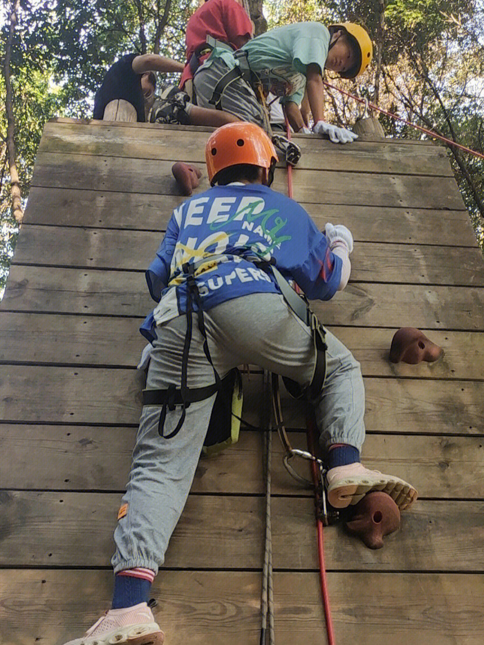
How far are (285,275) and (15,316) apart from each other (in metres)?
1.20

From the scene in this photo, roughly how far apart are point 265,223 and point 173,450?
2.95ft

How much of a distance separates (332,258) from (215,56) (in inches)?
92.4

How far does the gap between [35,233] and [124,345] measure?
83cm

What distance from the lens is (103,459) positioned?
205 cm

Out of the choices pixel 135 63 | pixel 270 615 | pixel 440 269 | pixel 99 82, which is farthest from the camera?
pixel 99 82

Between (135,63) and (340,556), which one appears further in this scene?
(135,63)

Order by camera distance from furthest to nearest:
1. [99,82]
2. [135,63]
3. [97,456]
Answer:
[99,82]
[135,63]
[97,456]

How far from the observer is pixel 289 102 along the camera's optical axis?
13.6ft

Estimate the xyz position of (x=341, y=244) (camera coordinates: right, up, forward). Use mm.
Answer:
(427, 337, 2445)

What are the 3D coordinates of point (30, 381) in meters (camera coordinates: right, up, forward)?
(-0.84, -0.24, 2.26)

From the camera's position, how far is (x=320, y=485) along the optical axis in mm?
1936

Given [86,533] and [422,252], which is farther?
[422,252]

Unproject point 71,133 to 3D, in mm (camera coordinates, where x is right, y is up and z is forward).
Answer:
(-1016, 1124, 3387)

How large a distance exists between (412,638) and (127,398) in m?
1.27

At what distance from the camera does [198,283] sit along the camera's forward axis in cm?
193

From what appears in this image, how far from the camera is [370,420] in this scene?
2193 millimetres

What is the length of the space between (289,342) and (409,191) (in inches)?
66.9

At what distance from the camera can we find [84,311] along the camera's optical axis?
8.25 ft

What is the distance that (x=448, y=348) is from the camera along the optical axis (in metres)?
2.49

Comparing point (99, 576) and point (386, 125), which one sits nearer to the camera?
point (99, 576)

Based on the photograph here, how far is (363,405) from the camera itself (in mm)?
2027

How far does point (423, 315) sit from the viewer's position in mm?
2605
